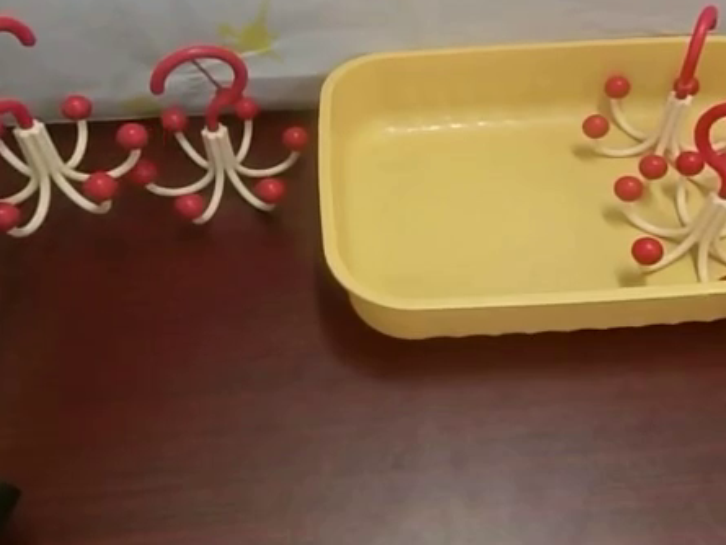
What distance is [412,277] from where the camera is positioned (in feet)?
1.691

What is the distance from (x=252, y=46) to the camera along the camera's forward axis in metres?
0.550

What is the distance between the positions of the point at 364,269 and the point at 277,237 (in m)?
0.073

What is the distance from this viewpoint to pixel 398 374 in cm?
48.4

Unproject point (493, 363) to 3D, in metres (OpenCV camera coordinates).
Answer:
(0.080, 0.060, 0.486)

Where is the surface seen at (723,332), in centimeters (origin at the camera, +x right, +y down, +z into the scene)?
(22.6, 4.2, 48.9)

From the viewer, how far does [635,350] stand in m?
0.483

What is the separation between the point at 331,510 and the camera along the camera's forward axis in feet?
1.428

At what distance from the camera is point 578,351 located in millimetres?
487

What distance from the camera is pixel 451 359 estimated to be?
488 mm

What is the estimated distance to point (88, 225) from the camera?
0.555 metres

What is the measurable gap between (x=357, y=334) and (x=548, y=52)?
27.6 centimetres

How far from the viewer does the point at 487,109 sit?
591 mm

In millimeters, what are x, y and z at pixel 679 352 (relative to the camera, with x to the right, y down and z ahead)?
(195, 55, 483)
